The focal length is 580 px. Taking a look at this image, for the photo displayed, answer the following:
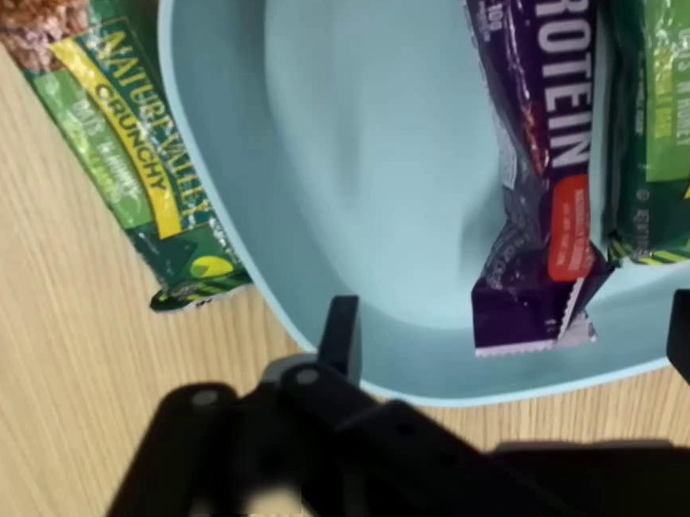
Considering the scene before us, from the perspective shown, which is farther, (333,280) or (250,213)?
(333,280)

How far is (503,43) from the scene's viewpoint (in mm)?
140

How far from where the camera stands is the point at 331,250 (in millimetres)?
222

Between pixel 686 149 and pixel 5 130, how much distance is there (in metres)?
0.227

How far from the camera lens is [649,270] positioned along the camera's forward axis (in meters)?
0.207

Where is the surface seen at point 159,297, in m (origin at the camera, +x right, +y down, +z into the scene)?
(-0.069, 0.015, 0.228)

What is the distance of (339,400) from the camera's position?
0.341ft

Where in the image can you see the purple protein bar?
[547,158]

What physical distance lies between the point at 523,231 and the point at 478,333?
37 mm

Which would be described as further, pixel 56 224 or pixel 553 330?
pixel 56 224

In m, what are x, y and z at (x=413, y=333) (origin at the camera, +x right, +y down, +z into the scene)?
(0.027, 0.030, 0.230)

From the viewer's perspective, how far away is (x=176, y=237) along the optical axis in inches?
8.03

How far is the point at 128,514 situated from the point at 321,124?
144 mm

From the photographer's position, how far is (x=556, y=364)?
206 mm

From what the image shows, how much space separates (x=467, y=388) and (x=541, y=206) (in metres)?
0.084

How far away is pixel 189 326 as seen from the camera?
0.251 meters

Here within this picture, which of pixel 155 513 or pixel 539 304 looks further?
pixel 539 304

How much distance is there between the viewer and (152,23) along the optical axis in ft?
0.602
